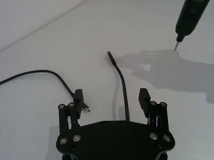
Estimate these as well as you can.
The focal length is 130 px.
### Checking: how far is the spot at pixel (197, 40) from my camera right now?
approximately 28.9 centimetres

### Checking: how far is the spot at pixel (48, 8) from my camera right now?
approximately 37.6 centimetres

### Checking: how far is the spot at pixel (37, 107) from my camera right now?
approximately 20.3 centimetres

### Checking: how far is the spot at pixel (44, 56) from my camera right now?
approximately 28.9 centimetres

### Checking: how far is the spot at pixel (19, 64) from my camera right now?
approximately 27.4 centimetres

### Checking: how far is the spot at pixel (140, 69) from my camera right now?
approximately 25.2 centimetres

